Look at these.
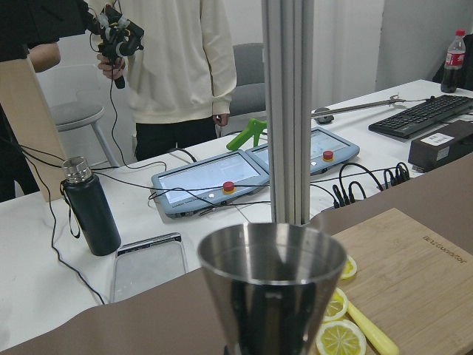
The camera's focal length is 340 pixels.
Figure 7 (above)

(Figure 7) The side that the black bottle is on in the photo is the left.
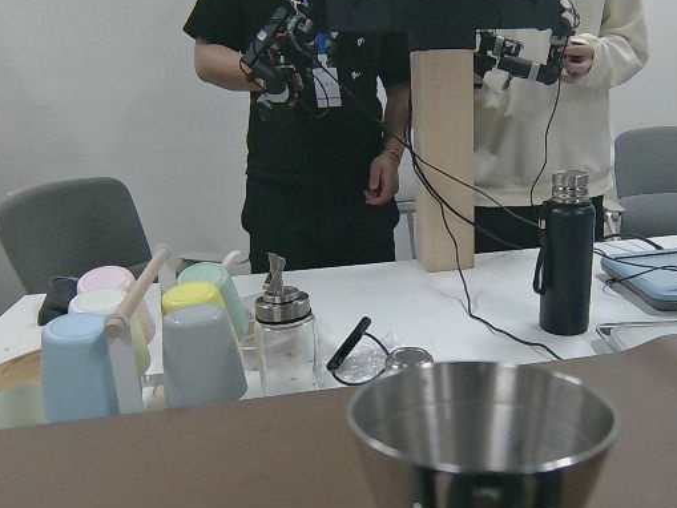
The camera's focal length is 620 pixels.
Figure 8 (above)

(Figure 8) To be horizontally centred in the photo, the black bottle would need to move left.
